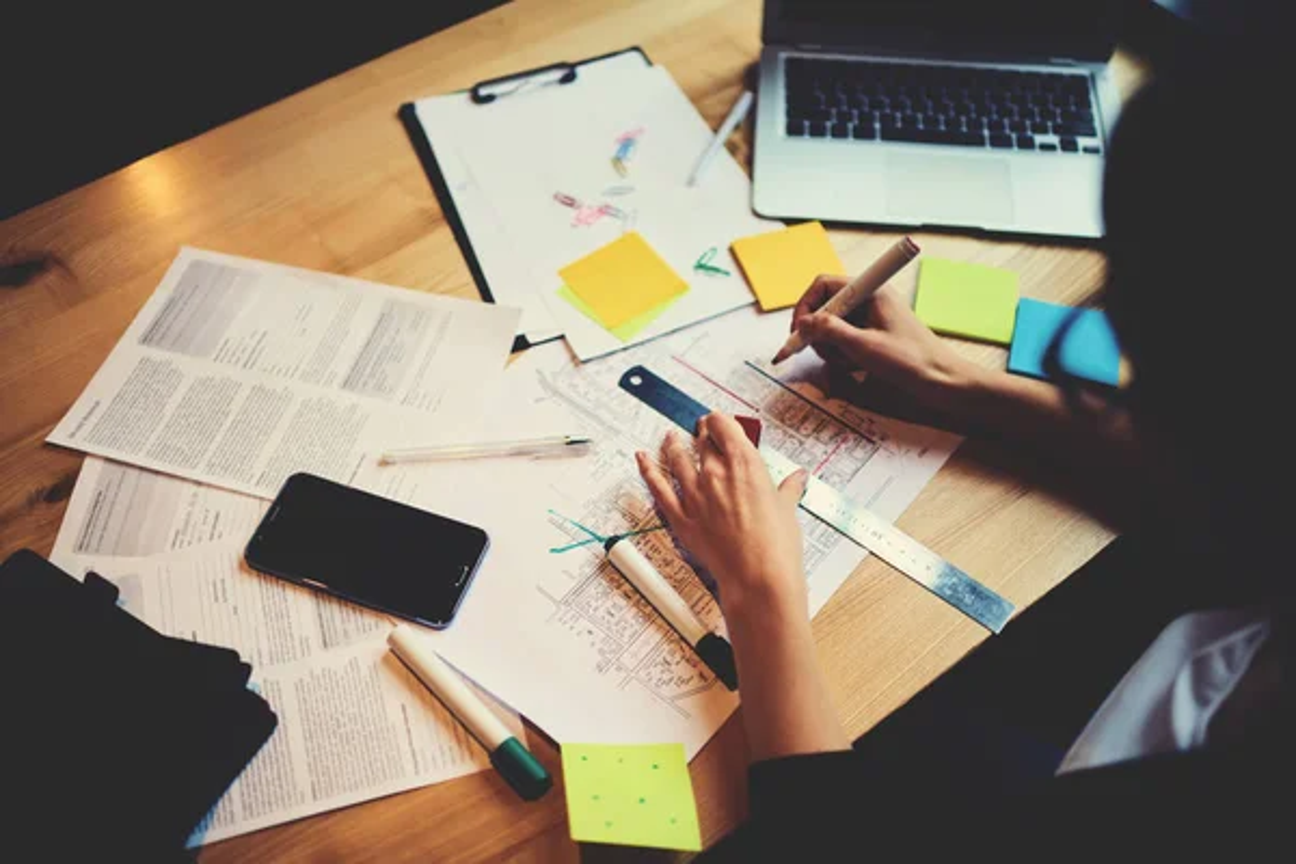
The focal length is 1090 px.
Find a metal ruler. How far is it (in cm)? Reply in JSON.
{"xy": [841, 513], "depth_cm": 73.1}
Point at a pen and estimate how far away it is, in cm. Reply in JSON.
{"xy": [491, 450], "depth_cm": 74.7}
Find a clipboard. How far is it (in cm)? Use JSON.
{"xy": [484, 102], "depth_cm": 92.2}
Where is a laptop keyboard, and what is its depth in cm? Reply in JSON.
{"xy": [940, 104], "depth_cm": 88.8}
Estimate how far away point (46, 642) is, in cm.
61.3
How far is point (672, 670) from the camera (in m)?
0.673
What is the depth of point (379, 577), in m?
0.691
